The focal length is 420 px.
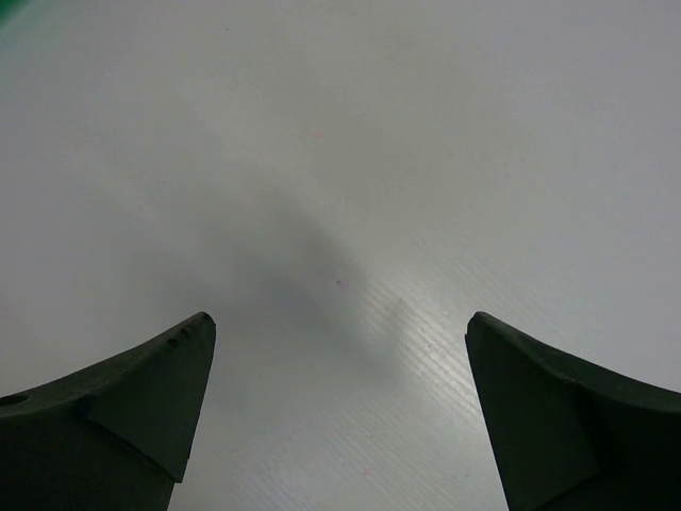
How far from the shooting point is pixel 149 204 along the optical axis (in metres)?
0.302

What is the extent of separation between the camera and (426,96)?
1.002ft

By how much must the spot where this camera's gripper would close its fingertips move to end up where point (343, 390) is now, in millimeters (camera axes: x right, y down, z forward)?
(2, 67, 139)

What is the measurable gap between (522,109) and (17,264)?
0.384 metres

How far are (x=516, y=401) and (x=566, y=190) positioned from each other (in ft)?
0.785

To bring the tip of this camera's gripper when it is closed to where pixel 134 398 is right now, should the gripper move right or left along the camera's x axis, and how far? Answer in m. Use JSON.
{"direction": "left", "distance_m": 0.044}

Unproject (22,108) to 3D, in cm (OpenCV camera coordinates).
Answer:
(-23.9, -11.3, 31.0)

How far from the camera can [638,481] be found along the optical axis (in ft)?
0.209

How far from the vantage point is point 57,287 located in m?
0.298

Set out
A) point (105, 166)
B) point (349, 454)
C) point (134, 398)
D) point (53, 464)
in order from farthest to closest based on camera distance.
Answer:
point (105, 166), point (349, 454), point (134, 398), point (53, 464)

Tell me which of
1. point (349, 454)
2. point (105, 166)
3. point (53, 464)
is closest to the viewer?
point (53, 464)

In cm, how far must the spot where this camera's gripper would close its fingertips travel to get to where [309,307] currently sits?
14.7

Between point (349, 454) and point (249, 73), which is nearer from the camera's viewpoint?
point (349, 454)

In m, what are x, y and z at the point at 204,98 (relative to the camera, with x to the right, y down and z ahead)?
(-0.102, -0.119, 0.309)

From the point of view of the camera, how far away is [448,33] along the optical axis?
30.9cm

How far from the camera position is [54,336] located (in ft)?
0.968

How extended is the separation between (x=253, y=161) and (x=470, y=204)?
0.160 m

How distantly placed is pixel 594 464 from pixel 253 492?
10.40 inches

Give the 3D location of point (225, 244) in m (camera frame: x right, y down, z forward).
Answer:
(-0.084, -0.010, 0.298)

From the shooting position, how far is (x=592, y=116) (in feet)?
0.990

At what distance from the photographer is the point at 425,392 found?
287 millimetres

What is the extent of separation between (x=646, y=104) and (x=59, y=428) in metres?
0.383

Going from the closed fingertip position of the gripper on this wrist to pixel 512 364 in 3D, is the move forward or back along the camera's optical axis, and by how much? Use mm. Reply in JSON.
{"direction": "back", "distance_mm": 39}

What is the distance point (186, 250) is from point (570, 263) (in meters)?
0.273

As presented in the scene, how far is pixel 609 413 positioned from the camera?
7.0cm

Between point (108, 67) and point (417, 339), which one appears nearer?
point (417, 339)

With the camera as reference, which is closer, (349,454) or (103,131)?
(349,454)
